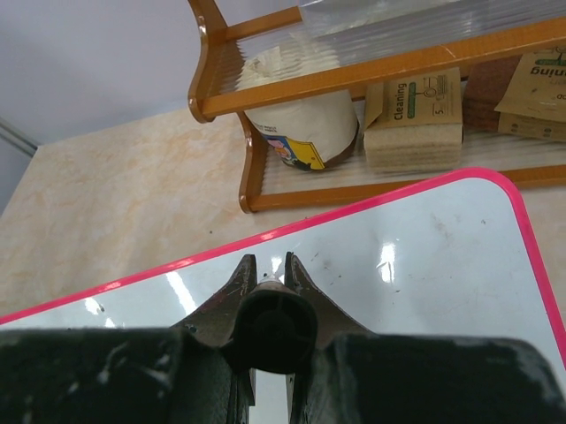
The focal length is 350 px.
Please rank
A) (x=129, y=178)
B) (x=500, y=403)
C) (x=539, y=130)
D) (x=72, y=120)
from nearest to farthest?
(x=500, y=403) < (x=539, y=130) < (x=129, y=178) < (x=72, y=120)

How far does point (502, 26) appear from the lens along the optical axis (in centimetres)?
28.1

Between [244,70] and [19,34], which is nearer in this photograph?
[244,70]

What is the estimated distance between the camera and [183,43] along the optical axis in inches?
22.26

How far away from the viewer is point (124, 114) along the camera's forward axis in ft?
2.37

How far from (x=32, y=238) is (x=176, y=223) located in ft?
1.10

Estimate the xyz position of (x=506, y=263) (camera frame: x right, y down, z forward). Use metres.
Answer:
(0.124, 0.027, 0.190)

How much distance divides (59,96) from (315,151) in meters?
0.59

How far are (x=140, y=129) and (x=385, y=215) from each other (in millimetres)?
622

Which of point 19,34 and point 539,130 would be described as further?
point 19,34

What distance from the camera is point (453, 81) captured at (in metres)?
0.38

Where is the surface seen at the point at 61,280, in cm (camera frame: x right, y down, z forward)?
(-36.3, 10.8, 56.2)

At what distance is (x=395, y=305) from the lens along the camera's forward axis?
0.21 meters

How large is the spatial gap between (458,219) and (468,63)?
16.1 centimetres

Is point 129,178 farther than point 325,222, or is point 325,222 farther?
point 129,178

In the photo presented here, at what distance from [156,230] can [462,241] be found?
1.480ft

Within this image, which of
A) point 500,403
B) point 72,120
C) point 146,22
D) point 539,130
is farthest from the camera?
point 72,120

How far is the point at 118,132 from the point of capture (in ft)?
2.35

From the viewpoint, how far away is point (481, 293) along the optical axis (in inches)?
7.58

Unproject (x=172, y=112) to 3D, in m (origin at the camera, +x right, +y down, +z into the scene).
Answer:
(-0.218, -0.201, 0.679)

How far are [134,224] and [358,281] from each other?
45.2 cm

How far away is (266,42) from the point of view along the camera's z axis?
0.41 meters

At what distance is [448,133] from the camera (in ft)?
1.16
